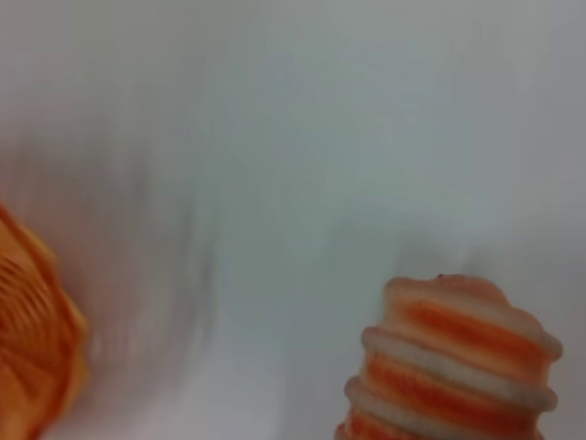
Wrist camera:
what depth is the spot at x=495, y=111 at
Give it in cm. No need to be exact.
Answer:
About 22 cm.
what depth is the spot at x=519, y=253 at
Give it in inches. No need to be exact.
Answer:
About 8 in.
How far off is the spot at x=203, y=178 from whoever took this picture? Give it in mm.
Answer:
About 250 mm.
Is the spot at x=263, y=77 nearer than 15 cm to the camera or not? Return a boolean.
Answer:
False
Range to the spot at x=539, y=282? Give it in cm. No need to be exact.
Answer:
About 21 cm.
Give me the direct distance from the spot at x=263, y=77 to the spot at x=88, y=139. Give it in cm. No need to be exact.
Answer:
About 8 cm.
